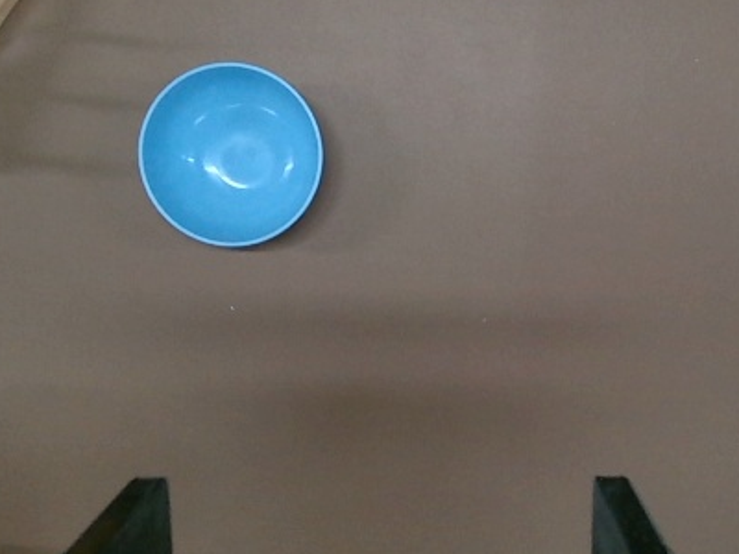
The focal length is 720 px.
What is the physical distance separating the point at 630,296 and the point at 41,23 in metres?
0.524

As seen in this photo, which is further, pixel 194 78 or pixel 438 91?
pixel 438 91

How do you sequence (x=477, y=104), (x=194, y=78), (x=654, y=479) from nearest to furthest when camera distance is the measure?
(x=194, y=78), (x=477, y=104), (x=654, y=479)

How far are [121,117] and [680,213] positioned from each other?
18.12 inches

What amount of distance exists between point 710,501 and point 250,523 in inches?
15.36

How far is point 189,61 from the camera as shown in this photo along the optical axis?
0.571m

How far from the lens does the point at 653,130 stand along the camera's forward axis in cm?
55.7

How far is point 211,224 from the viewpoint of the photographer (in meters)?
0.556

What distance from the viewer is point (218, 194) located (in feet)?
1.867

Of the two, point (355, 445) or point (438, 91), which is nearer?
point (438, 91)

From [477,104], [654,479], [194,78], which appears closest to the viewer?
[194,78]

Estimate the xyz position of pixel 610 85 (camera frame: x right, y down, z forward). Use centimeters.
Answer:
(19.4, -15.4, 55.4)

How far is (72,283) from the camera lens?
1.984 ft

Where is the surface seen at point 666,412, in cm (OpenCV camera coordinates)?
(24.9, 11.4, 59.1)

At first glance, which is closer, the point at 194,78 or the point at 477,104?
the point at 194,78

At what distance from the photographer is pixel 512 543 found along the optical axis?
24.24 inches

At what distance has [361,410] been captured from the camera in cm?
60.6

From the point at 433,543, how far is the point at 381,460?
0.279 ft

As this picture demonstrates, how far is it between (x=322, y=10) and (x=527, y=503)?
1.445 ft

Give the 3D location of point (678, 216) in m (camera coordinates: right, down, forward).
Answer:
(0.254, -0.049, 0.566)

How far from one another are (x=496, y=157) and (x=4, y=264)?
0.409 metres

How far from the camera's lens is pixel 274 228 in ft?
1.805

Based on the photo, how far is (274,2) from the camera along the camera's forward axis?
560 mm
